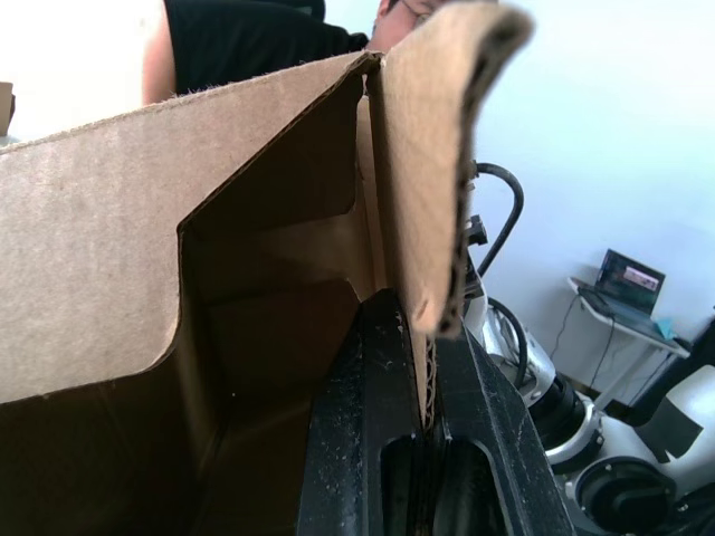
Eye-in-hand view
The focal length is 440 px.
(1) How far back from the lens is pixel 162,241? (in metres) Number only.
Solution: 0.062
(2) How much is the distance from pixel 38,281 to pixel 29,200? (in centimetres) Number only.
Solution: 1.2
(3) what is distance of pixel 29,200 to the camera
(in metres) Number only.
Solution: 0.063
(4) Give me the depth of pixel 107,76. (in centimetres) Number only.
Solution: 86.9
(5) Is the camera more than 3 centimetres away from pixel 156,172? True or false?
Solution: true
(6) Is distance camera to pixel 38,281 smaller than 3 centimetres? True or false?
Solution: false
